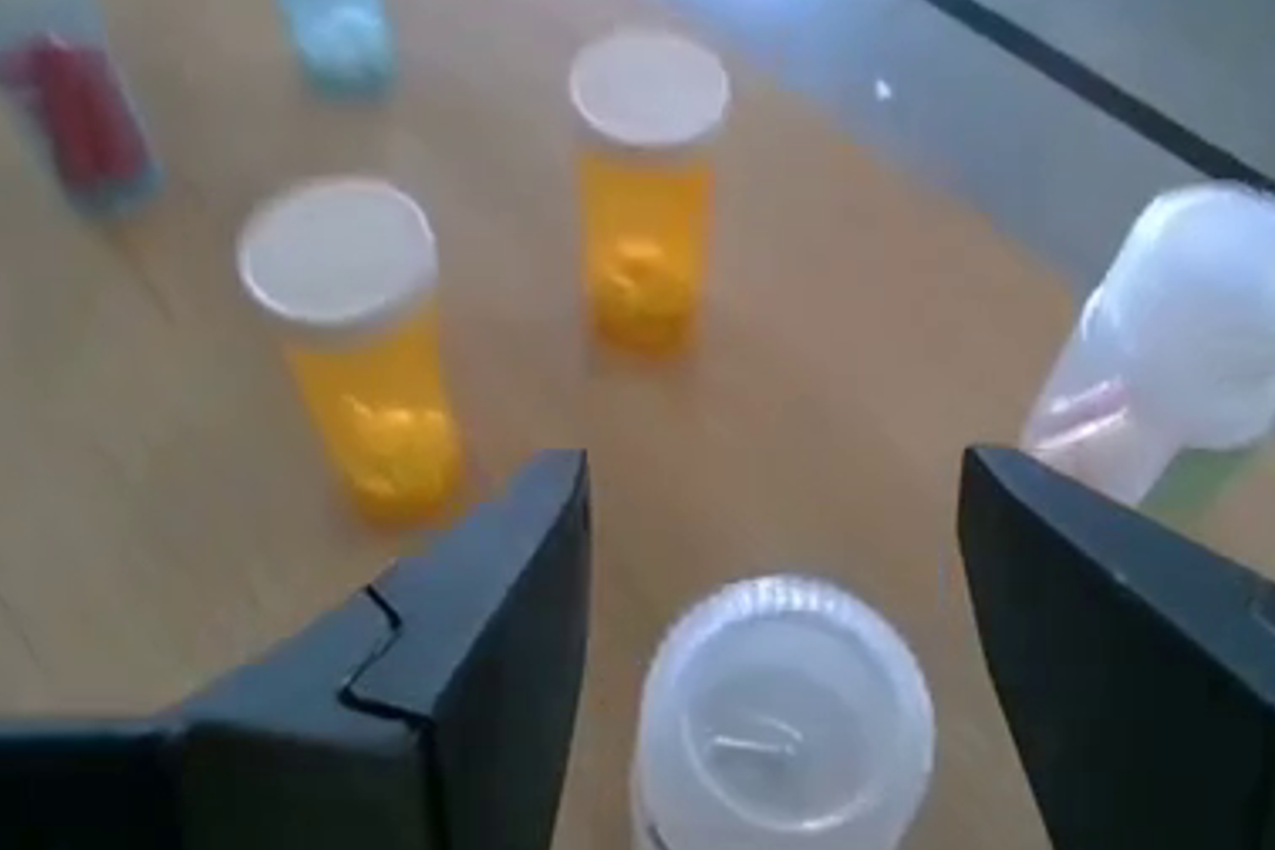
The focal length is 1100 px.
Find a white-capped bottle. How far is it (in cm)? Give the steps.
Pixel: (770, 730)
Edge pixels: (639, 740), (932, 740)
Apparent span = 932 − 639 = 293 px
Actual span ≈ 3.1 cm
Distance = focal length × actual span ÷ apparent span = 1100 × 3.1 ÷ 293 = 11.6 cm
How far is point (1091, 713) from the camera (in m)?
0.079
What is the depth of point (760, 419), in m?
0.206
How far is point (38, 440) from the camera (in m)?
0.199
